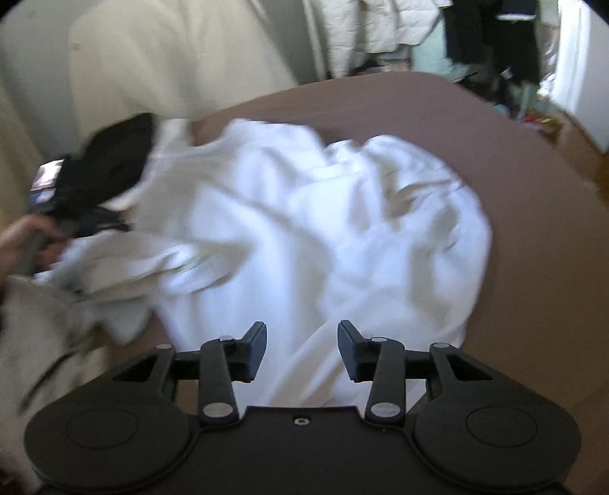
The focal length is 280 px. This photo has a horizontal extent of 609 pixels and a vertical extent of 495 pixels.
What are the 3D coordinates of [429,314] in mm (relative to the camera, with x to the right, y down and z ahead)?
(138, 53, 279)

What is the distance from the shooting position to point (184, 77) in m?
0.777

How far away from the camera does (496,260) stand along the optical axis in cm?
32.8

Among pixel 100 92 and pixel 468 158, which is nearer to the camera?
pixel 468 158

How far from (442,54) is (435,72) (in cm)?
10.1

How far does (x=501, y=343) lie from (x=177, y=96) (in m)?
1.087

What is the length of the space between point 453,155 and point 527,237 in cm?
21.9

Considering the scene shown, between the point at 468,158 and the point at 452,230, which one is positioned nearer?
the point at 452,230

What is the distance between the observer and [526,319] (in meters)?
0.275

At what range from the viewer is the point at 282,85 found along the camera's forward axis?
90.6cm

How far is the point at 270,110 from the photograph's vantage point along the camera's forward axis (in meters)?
0.695

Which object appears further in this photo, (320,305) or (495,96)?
(495,96)

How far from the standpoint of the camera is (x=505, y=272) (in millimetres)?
316

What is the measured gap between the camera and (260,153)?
0.486m

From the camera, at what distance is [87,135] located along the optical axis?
2.670 ft

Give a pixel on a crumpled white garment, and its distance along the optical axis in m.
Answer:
(327, 236), 0.364 m

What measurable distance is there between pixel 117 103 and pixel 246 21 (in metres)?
0.542

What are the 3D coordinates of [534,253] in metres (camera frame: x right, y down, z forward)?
(0.352, -0.017, 0.321)
